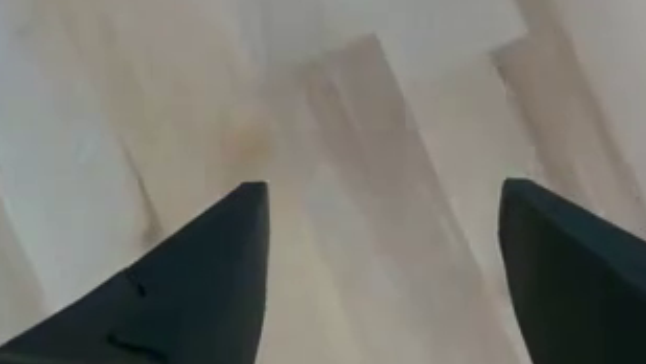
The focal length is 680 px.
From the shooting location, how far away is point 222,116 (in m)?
0.22

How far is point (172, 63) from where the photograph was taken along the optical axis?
0.709 feet

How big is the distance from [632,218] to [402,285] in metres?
0.08

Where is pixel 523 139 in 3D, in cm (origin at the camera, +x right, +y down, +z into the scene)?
(6.4, -1.4, 21.6)

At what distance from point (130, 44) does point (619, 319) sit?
0.18m

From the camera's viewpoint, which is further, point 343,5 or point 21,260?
point 21,260

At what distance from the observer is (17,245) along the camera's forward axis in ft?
0.76

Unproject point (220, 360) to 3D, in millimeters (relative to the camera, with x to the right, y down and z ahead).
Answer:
(-11, 19, 77)

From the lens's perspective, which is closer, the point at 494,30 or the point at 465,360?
the point at 494,30

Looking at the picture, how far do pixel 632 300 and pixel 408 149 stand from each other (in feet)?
0.49

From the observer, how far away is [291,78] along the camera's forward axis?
21.6 cm

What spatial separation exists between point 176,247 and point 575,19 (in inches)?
6.67

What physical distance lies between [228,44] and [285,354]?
10.4 cm

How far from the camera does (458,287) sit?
0.23 meters

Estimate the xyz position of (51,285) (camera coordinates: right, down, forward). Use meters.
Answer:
(-0.091, 0.034, 0.235)

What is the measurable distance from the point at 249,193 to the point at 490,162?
136 millimetres

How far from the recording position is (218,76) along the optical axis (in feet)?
0.71

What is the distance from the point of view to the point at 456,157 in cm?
21.9

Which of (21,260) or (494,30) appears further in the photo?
(21,260)

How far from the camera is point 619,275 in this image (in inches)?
2.90

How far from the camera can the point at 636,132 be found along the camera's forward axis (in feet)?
0.70
